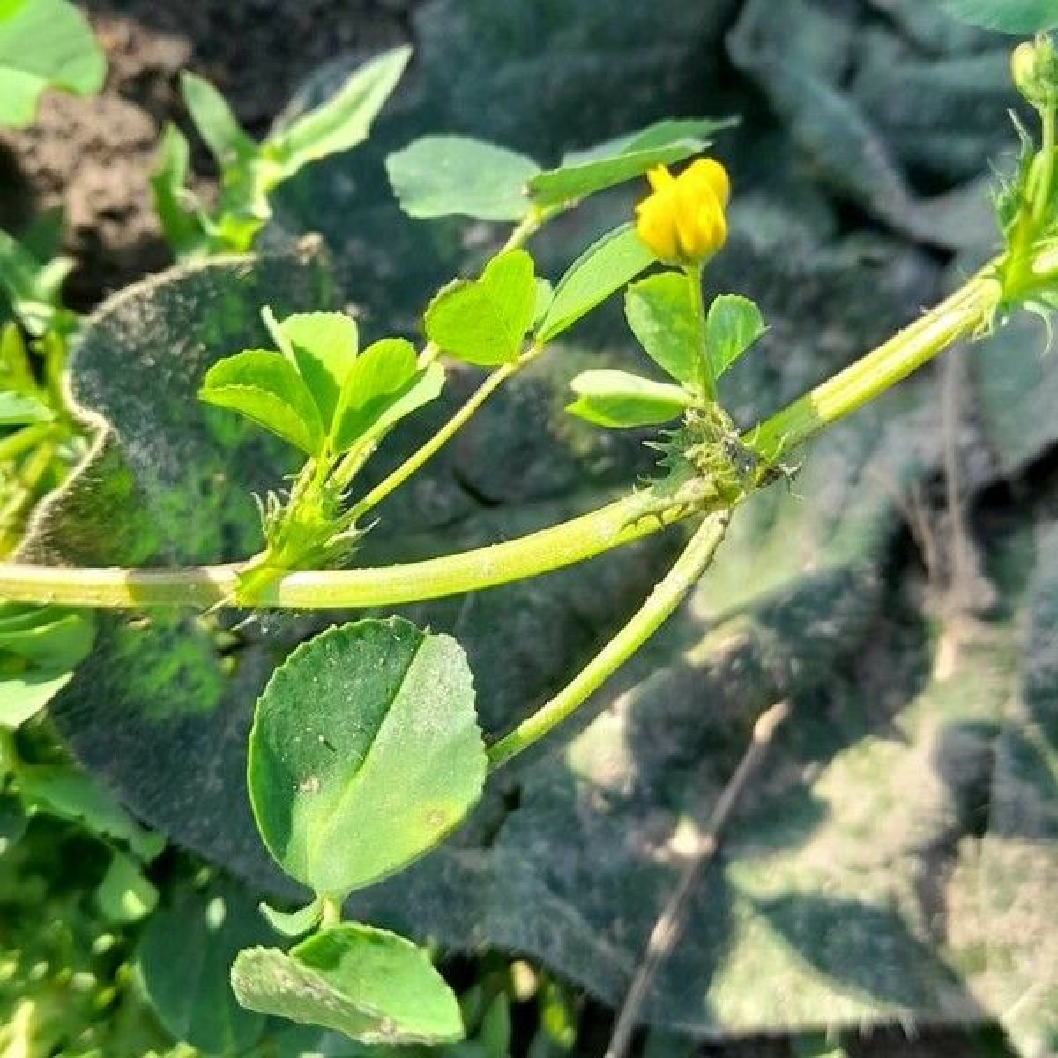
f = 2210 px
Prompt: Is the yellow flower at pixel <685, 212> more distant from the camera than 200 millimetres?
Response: Nope.

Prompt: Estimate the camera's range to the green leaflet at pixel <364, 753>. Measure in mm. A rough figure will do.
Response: 129 millimetres.

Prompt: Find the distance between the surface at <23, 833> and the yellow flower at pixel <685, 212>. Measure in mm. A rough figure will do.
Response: 73 millimetres.

